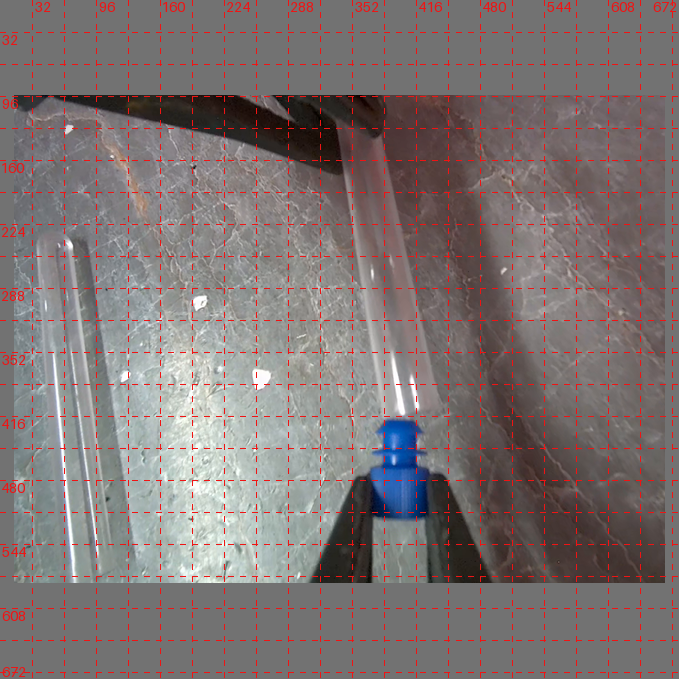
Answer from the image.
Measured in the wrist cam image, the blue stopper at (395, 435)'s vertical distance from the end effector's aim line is 17 mm up.
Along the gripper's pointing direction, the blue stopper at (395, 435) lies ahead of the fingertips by 5 mm.
